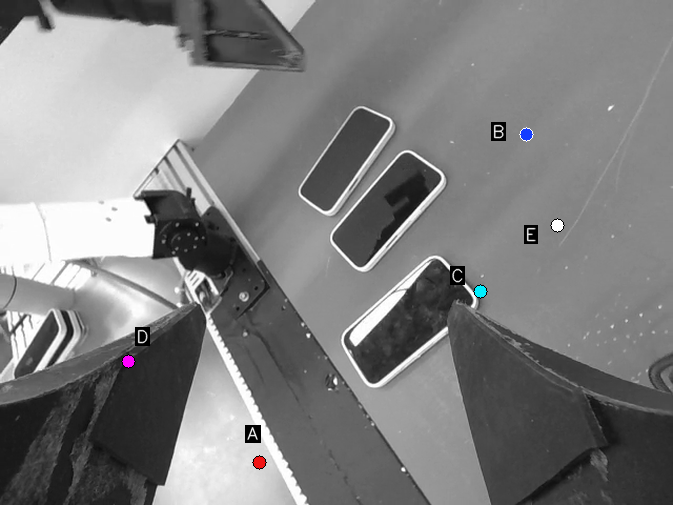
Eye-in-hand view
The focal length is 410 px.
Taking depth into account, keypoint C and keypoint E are 100 mm apart.
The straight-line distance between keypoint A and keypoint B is 490 mm.
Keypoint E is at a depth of 406 mm.
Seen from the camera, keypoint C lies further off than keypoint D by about 332 mm.
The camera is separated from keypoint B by 449 mm.
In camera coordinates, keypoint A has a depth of 495 mm.
